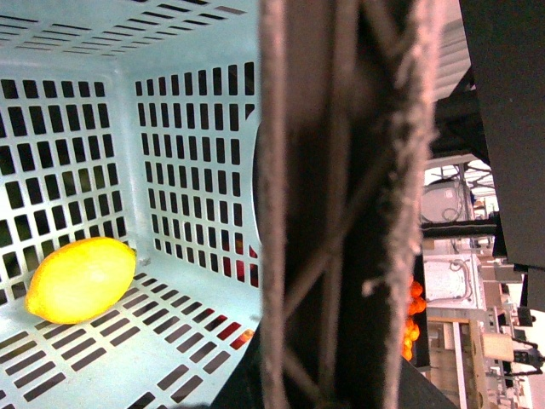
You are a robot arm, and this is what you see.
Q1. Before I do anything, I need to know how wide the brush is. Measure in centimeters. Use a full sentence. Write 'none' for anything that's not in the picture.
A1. none

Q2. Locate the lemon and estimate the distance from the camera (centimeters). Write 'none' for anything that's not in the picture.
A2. x=80, y=279, 26.4 centimeters

